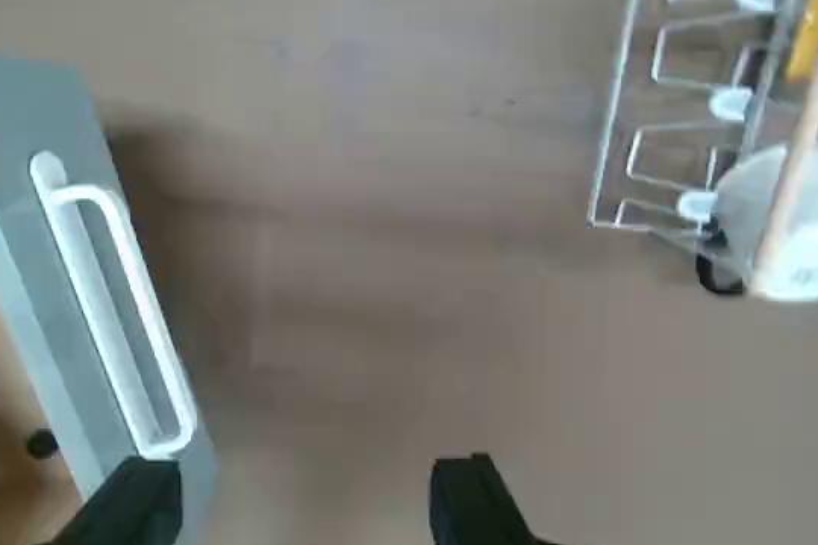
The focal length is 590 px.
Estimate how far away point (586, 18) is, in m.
0.508
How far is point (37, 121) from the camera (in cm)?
31.6
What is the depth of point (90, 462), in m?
0.308
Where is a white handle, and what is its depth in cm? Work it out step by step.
Location: (61, 194)
Edges: (76, 184), (178, 452)
Size in the image = √((178 − 76)² + (452 − 184)²) = 287 px
True size ≈ 16.5 cm
Depth = focal length × true size / size in the image = 590 × 16.5 / 287 = 33.9 cm
